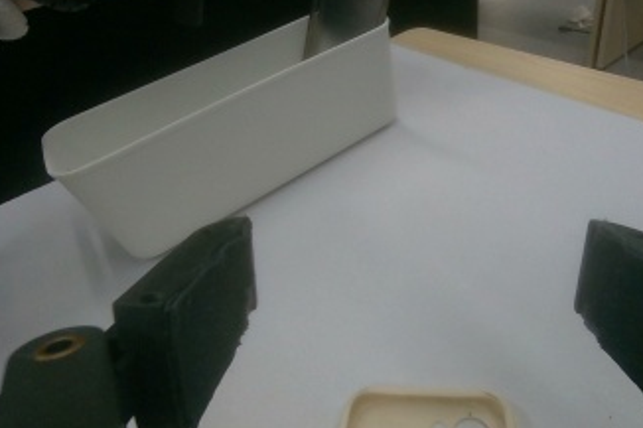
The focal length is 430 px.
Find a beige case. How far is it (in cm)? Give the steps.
Position in the image: (423, 423)
Edge pixels: (344, 417), (513, 417)
Size in the image = 513 - 344 = 169 px
Actual size ≈ 8.2 cm
Distance from the camera = focal length * actual size / size in the image = 430 * 8.2 / 169 = 20.9 cm
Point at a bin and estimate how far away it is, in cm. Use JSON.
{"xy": [225, 142], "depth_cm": 31.8}
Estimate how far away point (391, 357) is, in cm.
23.9
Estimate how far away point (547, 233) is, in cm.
28.3
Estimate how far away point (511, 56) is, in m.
0.525
